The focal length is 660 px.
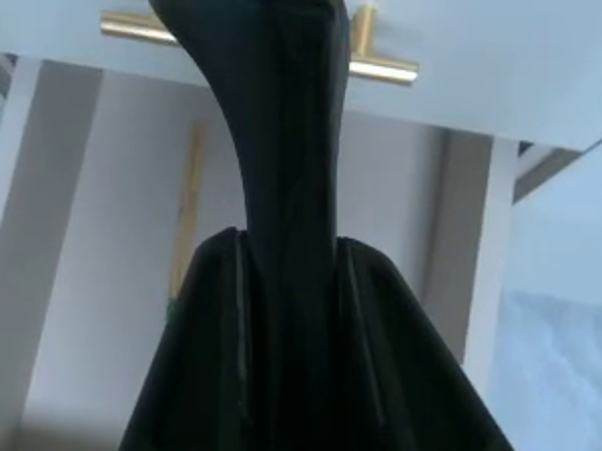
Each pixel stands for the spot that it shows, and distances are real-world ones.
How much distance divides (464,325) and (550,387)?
1.887 ft

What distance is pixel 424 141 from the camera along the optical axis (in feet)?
2.067

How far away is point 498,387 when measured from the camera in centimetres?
96.2

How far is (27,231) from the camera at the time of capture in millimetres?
481

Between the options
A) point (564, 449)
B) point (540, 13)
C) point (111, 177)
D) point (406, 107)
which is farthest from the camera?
point (564, 449)

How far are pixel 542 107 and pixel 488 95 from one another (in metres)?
0.036

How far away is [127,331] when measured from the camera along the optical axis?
557 millimetres

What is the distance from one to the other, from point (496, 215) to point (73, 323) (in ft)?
1.162

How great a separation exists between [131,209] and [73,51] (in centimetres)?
19.6

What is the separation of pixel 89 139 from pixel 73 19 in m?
0.228

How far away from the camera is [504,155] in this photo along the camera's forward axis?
0.497 meters

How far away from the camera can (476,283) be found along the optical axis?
0.468 meters

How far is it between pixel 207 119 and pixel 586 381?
691mm

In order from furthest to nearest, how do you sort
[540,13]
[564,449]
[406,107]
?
1. [564,449]
2. [406,107]
3. [540,13]

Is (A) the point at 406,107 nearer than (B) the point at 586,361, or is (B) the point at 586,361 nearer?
(A) the point at 406,107

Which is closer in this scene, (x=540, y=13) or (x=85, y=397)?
(x=540, y=13)

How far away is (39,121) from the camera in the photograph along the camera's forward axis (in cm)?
47.4

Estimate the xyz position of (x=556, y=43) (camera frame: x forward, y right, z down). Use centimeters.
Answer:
(35.1, 12.7, -9.1)

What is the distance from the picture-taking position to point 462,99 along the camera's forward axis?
424 mm

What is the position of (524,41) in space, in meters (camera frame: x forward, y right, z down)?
(0.352, 0.112, -0.093)

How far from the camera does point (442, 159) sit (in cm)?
62.2

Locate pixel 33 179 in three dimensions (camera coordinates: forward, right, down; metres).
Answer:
(0.479, -0.200, -0.035)

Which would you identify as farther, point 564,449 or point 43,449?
point 564,449
